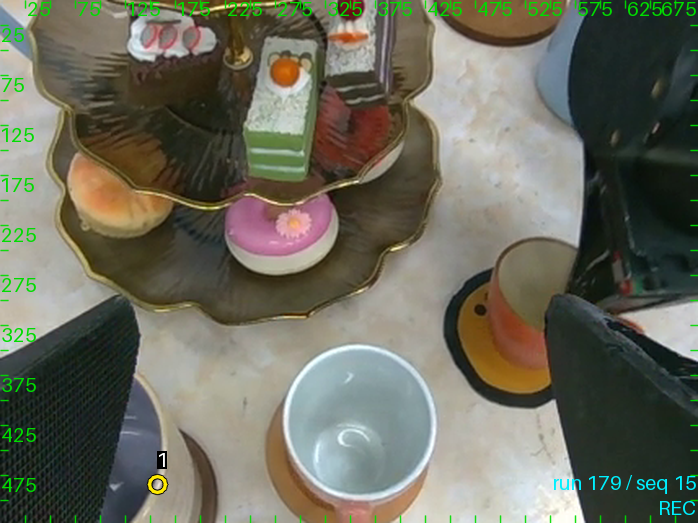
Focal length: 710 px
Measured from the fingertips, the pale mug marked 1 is 15.6 centimeters away.
